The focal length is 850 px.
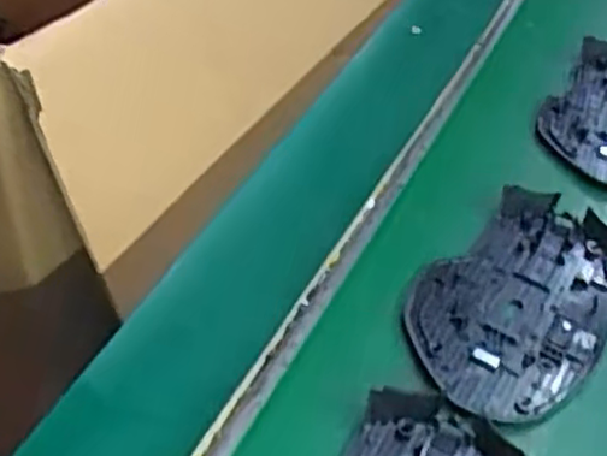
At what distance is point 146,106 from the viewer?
0.470 m

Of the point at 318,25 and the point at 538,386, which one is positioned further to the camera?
the point at 318,25

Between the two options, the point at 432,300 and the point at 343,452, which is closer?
the point at 343,452

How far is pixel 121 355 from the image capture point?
0.313m

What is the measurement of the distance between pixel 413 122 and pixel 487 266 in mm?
91

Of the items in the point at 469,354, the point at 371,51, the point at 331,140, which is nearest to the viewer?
the point at 469,354

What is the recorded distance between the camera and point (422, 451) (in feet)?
0.981

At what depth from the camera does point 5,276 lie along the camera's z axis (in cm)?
40.2

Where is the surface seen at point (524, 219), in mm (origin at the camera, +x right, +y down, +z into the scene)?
(99, -4, 373)

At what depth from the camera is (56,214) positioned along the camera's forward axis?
377mm

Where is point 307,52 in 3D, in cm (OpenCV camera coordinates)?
(0.2, -9.0, 42.9)

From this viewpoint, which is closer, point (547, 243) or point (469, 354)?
point (469, 354)

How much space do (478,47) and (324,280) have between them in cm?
19.1

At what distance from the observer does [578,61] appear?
0.458m

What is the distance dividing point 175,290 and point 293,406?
0.065m

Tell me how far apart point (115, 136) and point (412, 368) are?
24.0cm

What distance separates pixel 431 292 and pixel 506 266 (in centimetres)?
3.9

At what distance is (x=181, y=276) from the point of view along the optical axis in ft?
1.112

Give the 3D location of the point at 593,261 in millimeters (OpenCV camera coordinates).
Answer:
(126, 15, 361)

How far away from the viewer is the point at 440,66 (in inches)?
17.41

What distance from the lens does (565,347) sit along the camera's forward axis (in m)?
0.333

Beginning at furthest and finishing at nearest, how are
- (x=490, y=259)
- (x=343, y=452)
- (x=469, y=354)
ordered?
(x=490, y=259)
(x=469, y=354)
(x=343, y=452)

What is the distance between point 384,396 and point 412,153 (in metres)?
0.143
